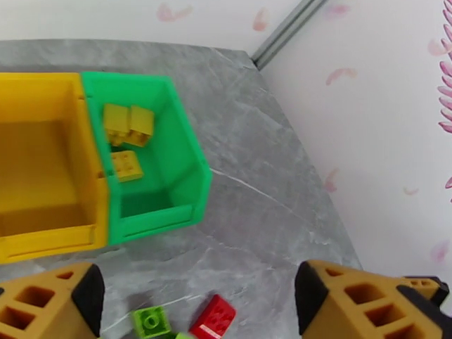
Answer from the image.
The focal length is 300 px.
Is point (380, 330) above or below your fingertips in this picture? Below.
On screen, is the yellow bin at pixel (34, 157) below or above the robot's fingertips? Above.
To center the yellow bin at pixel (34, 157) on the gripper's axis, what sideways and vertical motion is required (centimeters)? Left 19.2 centimetres; down 7.9 centimetres.
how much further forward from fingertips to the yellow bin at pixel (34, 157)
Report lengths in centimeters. 19.4 centimetres.
